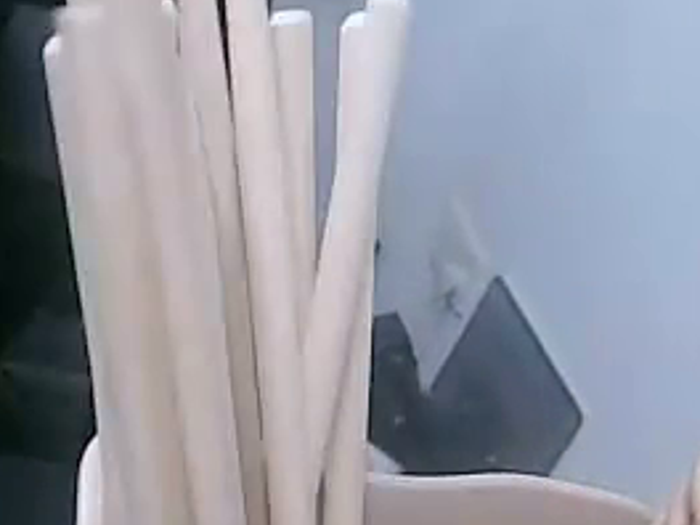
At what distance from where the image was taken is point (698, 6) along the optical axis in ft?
3.104

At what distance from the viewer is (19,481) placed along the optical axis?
0.352 meters

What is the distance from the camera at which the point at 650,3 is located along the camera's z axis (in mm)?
994

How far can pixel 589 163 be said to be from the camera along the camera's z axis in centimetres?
102.8

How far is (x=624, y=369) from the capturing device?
95.5 centimetres

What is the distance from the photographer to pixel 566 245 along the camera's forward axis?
1.037 meters

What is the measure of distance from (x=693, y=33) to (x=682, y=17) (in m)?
0.018

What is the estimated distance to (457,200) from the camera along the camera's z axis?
1185 millimetres

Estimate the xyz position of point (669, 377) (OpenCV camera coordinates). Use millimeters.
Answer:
(236, 86, 912)

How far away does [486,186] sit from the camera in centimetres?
114.8

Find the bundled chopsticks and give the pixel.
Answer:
(237, 436)

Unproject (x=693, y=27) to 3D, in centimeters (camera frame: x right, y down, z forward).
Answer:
(25.4, -17.2, 94.9)
